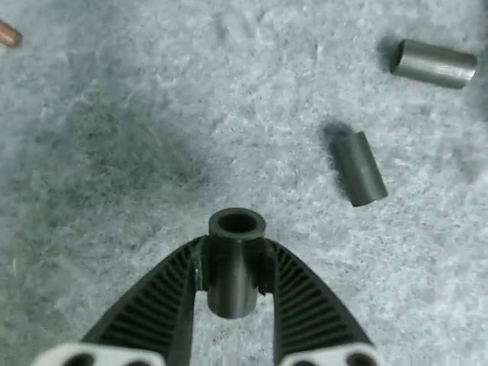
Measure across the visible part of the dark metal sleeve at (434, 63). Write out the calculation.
Actual span ≈ 1.6 cm
Edges: (430, 82), (438, 47)
Span in pixels = sqrt((438 - 430)^2 + (82 - 47)^2) = 36 px
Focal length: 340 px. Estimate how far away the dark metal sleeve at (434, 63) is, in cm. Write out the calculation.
Depth = focal length * actual span / span in pixels = 340 * 1.6 / 36 = 15.1 cm
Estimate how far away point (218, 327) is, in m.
0.18
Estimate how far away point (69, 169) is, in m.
0.18
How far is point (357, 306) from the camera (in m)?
0.17
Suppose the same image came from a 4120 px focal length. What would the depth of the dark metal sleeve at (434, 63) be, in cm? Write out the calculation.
Depth = focal length * actual span / span in pixels = 4120 * 1.6 / 36 = 183.1 cm
